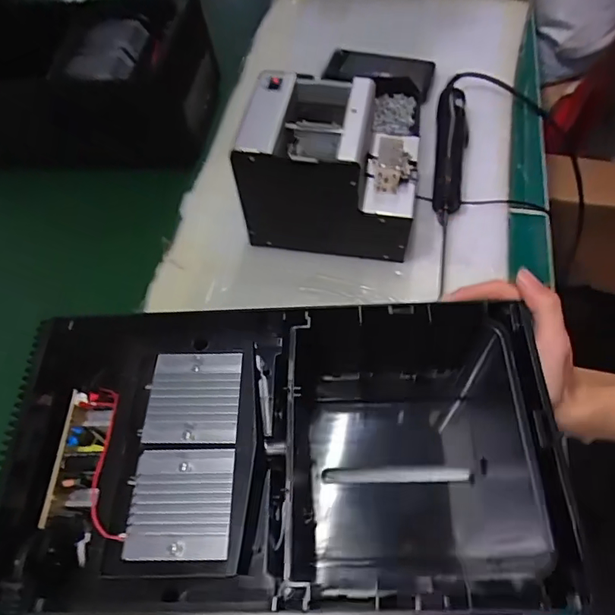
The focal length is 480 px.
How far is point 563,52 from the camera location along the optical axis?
1.044 meters

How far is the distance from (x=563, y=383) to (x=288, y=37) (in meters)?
0.824

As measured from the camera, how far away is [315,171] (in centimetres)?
44.8

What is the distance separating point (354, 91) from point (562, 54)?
85.8 centimetres

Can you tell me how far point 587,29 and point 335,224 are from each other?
0.899 meters

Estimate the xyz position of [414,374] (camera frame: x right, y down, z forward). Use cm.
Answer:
(9.9, 6.2, 44.1)

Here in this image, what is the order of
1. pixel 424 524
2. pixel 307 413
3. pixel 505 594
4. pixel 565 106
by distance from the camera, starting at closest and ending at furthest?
pixel 505 594
pixel 424 524
pixel 307 413
pixel 565 106

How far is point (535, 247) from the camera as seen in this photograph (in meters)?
0.562

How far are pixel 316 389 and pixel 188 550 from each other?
0.592 ft

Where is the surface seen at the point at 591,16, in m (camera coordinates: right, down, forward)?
(0.589, -0.603, 0.987)

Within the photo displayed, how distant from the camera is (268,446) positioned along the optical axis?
32.4cm

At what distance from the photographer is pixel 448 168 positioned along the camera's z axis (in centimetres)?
58.9

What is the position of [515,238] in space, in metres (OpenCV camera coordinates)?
(0.249, -0.082, 0.569)

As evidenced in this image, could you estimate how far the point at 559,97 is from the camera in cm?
118.1

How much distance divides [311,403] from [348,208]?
19.6 centimetres

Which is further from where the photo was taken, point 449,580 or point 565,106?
point 565,106

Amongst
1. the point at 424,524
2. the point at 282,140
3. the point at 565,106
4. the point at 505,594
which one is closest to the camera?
the point at 505,594

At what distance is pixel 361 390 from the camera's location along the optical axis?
0.448 m

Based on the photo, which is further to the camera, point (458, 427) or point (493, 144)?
point (493, 144)

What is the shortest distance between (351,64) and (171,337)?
0.513m

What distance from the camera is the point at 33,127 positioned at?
2.135ft

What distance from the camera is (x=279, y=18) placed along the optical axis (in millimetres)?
859

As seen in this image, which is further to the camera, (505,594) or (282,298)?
(282,298)
